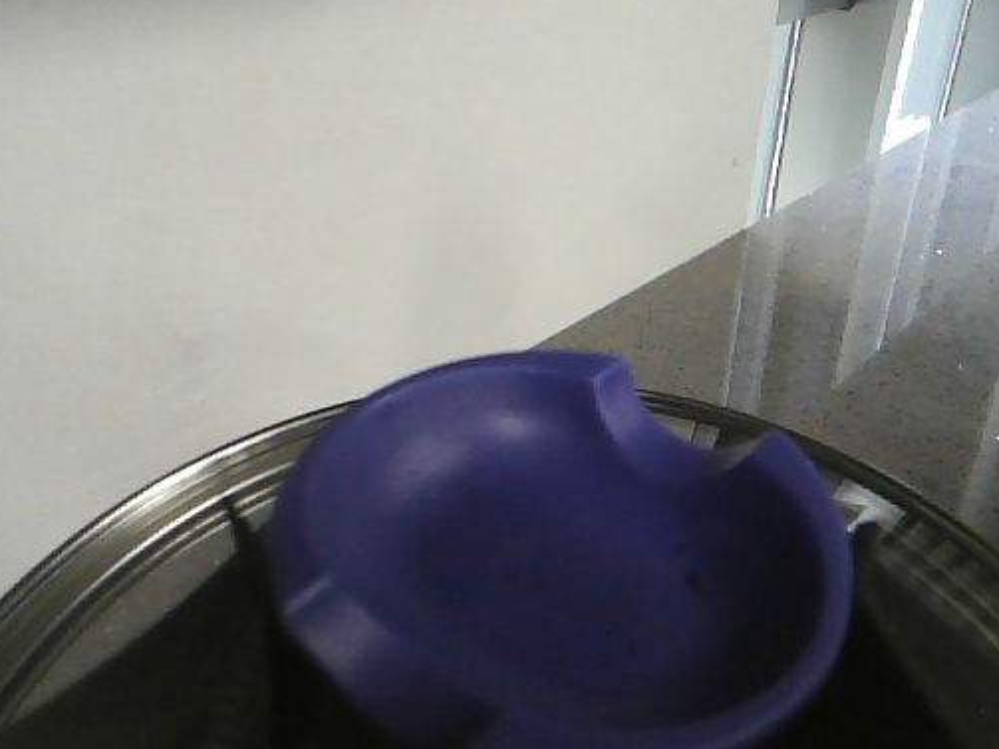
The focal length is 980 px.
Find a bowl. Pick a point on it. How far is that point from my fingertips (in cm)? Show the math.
Where the fingertips would meet: pixel (556, 574), depth ≈ 11.6 cm
Bowl: pixel (561, 593), depth ≈ 11.0 cm
Forward = object depth − fingertip depth = 11.0 − 11.6 = -0.6 cm
Right of the fingertips ≈ 0.1 cm
Down from the fingertips ≈ 0.0 cm
Straight-line distance = √(forward² + right² + down²) = √((-0.6)² + 0.1² + 0.0²) = 0.6 cm
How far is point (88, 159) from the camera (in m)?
0.360
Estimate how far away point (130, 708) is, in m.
0.078
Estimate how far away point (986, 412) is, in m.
0.568
